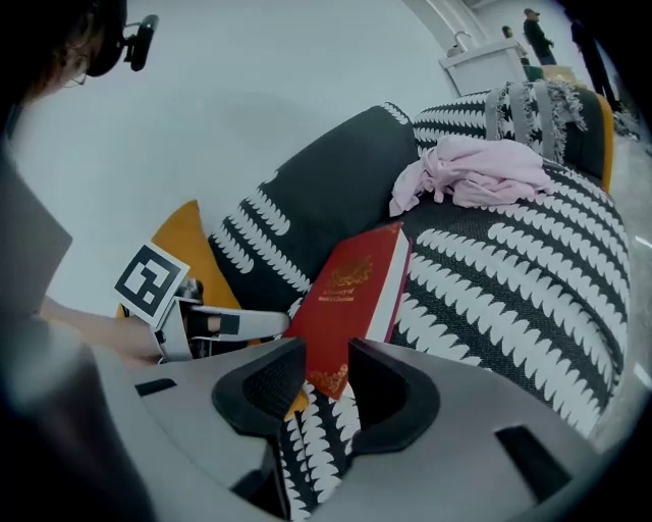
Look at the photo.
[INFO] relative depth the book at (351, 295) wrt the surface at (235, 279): -142 mm
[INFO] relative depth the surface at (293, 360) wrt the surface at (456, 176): -138 mm
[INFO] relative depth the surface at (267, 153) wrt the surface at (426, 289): 152 mm
